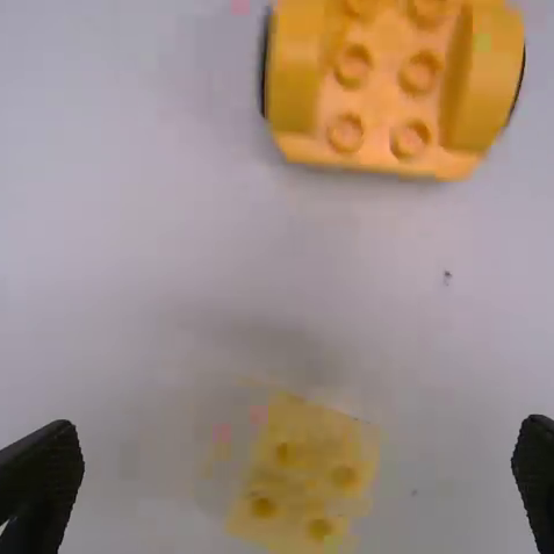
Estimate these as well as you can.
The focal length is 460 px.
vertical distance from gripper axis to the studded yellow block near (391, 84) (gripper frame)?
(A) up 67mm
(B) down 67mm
(A) up 67mm
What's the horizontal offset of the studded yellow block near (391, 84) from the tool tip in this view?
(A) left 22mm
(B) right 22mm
(B) right 22mm
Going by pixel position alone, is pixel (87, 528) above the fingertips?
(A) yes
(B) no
(B) no
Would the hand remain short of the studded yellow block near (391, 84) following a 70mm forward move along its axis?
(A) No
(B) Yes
(A) No
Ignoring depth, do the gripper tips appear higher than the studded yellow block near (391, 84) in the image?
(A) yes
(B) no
(B) no
